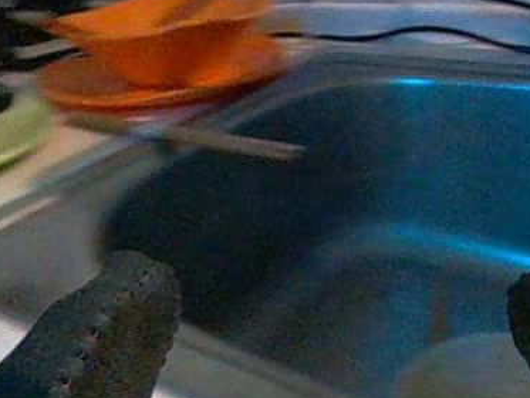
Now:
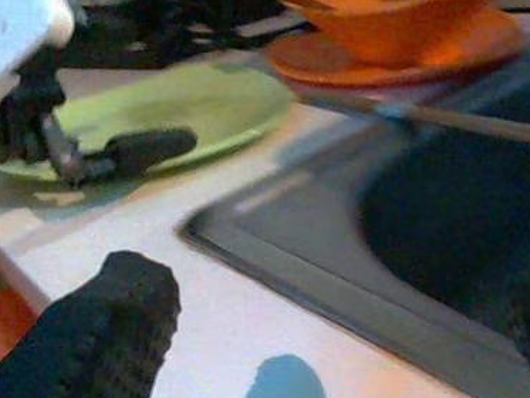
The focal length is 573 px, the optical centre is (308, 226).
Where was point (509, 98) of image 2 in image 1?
[268, 116]
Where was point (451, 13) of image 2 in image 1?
[211, 38]
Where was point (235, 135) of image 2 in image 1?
out of view
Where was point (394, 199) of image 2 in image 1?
[150, 216]
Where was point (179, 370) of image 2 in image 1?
out of view
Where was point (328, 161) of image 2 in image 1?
[80, 183]
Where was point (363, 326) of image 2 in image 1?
hidden
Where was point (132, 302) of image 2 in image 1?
on the gripper
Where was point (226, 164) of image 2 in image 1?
out of view
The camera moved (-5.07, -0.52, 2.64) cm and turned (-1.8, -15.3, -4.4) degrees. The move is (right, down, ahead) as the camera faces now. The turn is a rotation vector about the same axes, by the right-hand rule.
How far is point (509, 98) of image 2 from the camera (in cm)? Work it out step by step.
Same point in image 1: (268, 116)
Lens distortion: small
Without the rotation = (268, 116) rotated by (1.8, 15.3, 4.4) degrees = (432, 98)
Disparity in x = 432 - 509 = -77 px
Pixels from centre = 432 - 308 = 124 px
Depth = (focal length * move right - pixels from centre * move ahead) / disparity = (573 * (-5.07) - 124 * 2.64) / (-77) = (-2905.11 - 327.36) / (-77) = -3232.47 / (-77) = 42.0 cm
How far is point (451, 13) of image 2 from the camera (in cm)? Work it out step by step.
Same point in image 1: (211, 38)
Lens distortion: small
Without the rotation = (211, 38) rotated by (1.8, 15.3, 4.4) degrees = (380, 18)
Disparity in x = 380 - 451 = -71 px
Pixels from centre = 380 - 308 = 72 px
Depth = (focal length * move right - pixels from centre * move ahead) / disparity = (573 * (-5.07) - 72 * 2.64) / (-71) = (-2905.11 - 190.08) / (-71) = -3095.19 / (-71) = 43.6 cm
